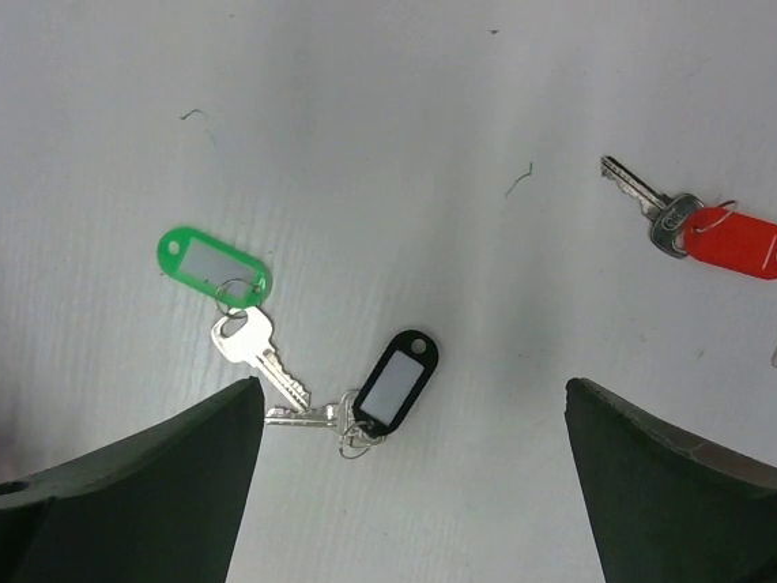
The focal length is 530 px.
Input: Suppose the green-tagged key at <200, 262> got nudged directly away from the red oblong plastic tag at <742, 244>. Would it move to the right or left in the image? Format: JSON
Output: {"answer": "left"}
Input: Scanning the image column by column from right to left, which do you reach first, the red oblong plastic tag at <742, 244> or the black-tagged key at <407, 364>? Format: JSON
Output: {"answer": "the red oblong plastic tag"}
Input: In a mirrored, selfie-style preview of this shot, which way from the green-tagged key at <200, 262> is the black-tagged key at <407, 364>: right or left? Format: JSON
Output: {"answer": "left"}
Input: Which of the green-tagged key at <200, 262> or the black-tagged key at <407, 364> sits with a smaller gap to the image's upper border? Format: JSON
Output: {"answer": "the green-tagged key"}
